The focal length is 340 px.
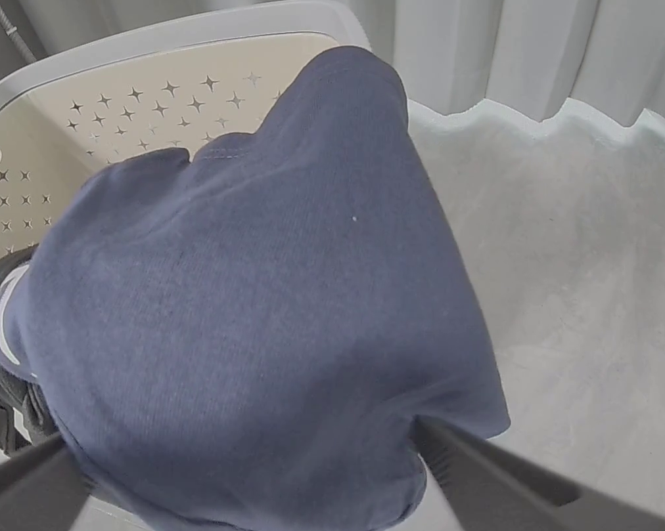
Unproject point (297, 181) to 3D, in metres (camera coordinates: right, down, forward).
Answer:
(-0.008, -0.019, 0.076)

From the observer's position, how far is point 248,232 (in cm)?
6.9

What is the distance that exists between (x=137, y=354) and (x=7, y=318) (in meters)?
0.05

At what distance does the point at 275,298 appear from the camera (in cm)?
6.6

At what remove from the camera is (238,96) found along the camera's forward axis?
269 mm

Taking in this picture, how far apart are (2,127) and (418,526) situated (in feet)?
2.00

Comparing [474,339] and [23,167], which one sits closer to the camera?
[474,339]

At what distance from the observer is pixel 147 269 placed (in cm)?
6.5

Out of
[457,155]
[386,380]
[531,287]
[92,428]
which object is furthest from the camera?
[457,155]

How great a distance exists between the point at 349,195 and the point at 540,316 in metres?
0.47

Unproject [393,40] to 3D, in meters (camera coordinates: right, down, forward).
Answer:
(0.133, -0.428, 0.589)

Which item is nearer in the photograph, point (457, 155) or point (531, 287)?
point (531, 287)

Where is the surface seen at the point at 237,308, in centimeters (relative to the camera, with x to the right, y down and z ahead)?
(-1.8, 0.8, 6.4)

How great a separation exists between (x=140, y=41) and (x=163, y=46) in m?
0.02

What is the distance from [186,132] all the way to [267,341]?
308 mm

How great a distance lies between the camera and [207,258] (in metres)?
0.07

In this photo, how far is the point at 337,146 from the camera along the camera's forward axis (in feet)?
0.27

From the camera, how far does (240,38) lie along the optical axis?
229 mm

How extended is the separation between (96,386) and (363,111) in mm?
94

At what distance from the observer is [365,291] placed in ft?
0.23

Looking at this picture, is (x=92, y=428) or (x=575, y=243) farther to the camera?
(x=575, y=243)

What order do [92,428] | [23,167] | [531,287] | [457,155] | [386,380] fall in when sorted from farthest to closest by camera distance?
[457,155] > [531,287] > [23,167] > [386,380] > [92,428]

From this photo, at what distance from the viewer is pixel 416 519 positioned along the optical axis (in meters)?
0.32
